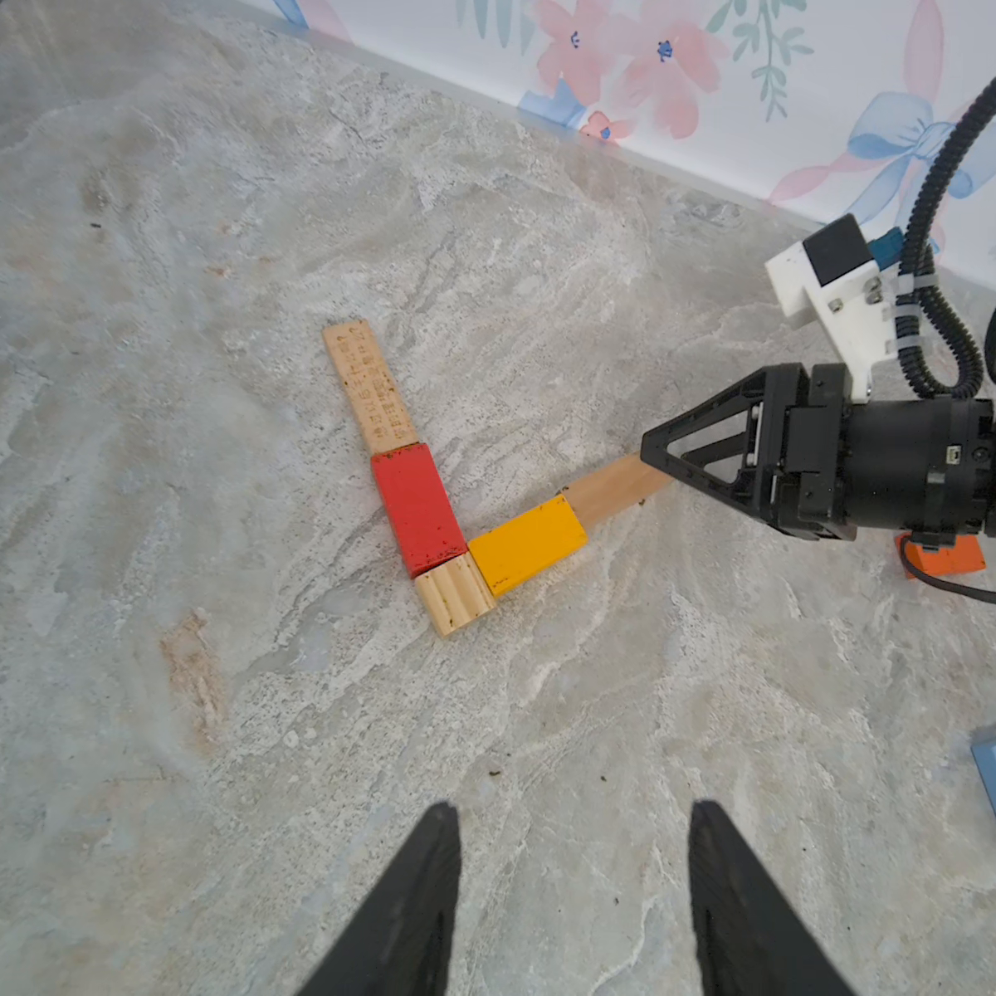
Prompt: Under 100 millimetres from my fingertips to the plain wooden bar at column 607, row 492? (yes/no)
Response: No.

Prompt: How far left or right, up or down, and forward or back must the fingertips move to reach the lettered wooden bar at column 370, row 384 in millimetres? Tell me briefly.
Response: Roughly 109 millimetres left, 9 millimetres up and 227 millimetres forward.

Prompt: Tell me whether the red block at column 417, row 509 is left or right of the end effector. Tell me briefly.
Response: Going by the photo, left.

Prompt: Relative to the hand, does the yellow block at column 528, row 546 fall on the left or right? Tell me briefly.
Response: That's left.

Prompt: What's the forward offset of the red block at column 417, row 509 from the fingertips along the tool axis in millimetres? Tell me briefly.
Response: 185 millimetres forward.

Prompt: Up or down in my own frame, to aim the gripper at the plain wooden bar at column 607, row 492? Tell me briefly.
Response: You'd move down.

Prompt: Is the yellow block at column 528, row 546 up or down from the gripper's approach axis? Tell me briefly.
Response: It's down.

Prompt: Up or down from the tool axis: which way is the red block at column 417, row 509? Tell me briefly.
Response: You'd move down.

